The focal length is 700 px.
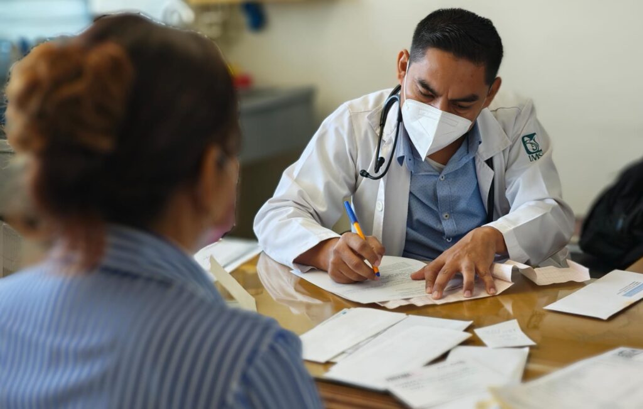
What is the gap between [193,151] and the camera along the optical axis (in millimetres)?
649

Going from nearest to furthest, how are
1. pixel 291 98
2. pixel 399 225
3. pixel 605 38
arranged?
pixel 399 225, pixel 605 38, pixel 291 98

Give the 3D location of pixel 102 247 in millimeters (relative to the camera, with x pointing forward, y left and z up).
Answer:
(620, 193, -38)

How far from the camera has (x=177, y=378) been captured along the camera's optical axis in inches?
24.2

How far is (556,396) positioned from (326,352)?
0.34 metres

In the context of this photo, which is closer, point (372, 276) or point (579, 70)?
point (372, 276)

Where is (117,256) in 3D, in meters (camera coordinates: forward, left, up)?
(0.65, 0.19, -0.05)

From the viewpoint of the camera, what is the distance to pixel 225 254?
165 centimetres

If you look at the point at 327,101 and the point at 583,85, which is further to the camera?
the point at 327,101

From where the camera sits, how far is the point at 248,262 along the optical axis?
5.14 ft

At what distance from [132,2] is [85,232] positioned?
2735 mm

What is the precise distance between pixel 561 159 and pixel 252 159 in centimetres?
135

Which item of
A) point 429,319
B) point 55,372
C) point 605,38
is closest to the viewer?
point 55,372

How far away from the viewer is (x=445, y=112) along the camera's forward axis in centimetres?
151

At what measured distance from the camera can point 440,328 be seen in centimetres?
111

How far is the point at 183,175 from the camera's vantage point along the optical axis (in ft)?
2.14

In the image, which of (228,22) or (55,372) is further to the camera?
(228,22)

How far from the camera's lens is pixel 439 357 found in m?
1.02

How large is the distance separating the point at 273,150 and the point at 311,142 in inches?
63.8

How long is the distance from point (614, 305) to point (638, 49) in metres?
1.89

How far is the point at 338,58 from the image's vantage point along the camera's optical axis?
3.42 meters

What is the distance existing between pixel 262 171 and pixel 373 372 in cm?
287

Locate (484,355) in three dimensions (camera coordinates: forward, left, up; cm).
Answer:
(102, -24, -22)
